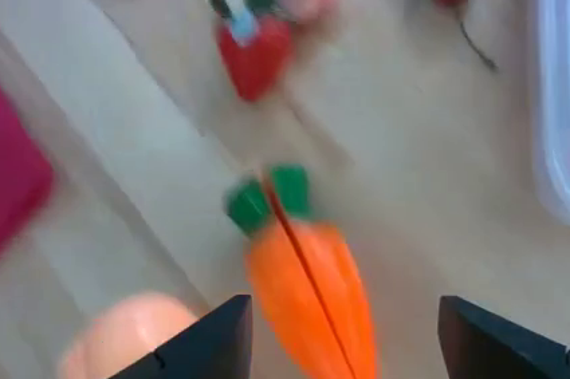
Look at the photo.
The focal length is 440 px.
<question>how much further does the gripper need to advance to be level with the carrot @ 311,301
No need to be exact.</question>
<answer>~0.05m.</answer>
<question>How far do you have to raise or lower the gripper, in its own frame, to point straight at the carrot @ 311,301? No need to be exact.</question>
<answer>Down 0.02m.</answer>
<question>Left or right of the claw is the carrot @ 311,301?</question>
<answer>Left.</answer>
